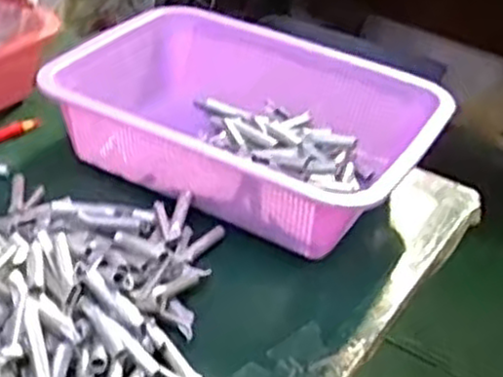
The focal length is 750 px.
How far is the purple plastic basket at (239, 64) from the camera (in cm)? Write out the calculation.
Edges: (58, 56), (386, 198)
Actual size ≈ 31.1 cm
Apparent size = sqrt((386 - 58)^2 + (198 - 56)^2) = 357 px
Distance = focal length * actual size / apparent size = 750 * 31.1 / 357 = 65.3 cm
